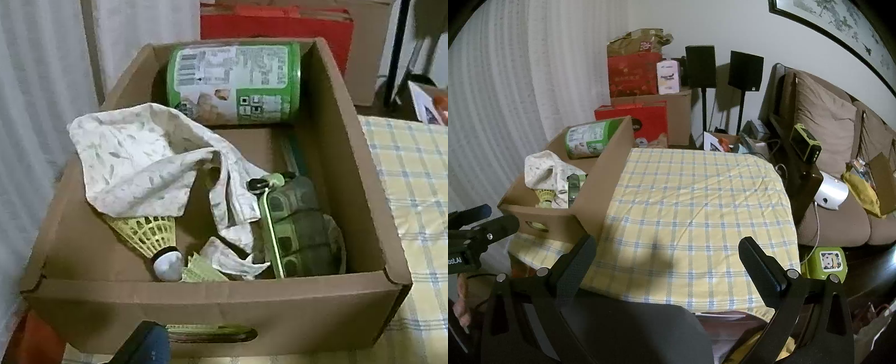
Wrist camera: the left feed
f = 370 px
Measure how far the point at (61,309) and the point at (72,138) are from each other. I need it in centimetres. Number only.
14.8
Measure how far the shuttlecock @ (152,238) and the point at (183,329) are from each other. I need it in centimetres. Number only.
9.4
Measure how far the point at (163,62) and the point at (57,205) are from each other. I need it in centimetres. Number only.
28.2
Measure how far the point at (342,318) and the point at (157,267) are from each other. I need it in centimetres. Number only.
15.3
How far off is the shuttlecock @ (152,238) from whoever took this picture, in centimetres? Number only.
29.7
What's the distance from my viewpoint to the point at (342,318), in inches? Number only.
7.9
